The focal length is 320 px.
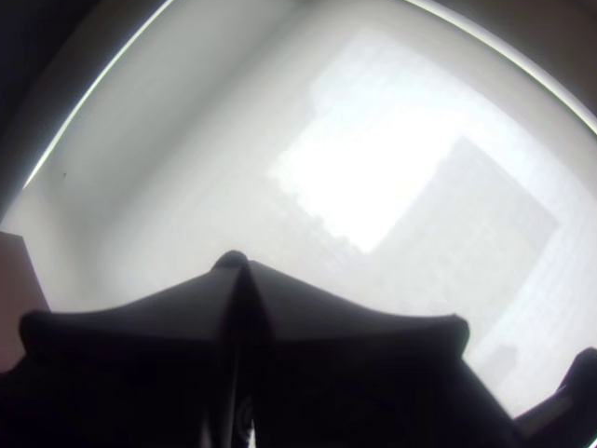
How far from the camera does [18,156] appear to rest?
3.062 feet

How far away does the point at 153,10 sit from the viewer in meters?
0.875

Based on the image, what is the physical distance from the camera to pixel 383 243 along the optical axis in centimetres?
58.7

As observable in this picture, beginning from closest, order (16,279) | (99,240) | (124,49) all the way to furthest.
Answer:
(16,279)
(99,240)
(124,49)

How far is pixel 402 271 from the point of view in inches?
22.41

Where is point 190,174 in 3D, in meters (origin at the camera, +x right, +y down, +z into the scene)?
(-0.251, -0.113, 0.710)

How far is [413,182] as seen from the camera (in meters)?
0.592

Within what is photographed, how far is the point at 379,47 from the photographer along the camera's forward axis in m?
0.654

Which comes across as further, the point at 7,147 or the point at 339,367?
the point at 7,147

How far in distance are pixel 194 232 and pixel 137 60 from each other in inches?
25.23

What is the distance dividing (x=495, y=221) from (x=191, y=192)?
0.654m

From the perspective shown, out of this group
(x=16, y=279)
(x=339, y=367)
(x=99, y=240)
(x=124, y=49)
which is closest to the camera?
(x=339, y=367)

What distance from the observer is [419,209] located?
581mm

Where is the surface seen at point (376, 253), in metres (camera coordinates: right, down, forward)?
(0.147, 0.057, 0.587)

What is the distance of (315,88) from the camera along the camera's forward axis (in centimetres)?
67.4

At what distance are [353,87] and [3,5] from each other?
1.414m

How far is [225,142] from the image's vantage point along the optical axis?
70.4 cm

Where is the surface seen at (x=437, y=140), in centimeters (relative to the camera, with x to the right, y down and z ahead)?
(28.7, -15.9, 59.2)

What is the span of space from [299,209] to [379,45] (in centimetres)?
43.3

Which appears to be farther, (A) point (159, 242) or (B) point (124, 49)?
(B) point (124, 49)

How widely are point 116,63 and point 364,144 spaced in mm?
883

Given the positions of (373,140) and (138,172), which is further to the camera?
(138,172)

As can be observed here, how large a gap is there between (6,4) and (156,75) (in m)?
0.877
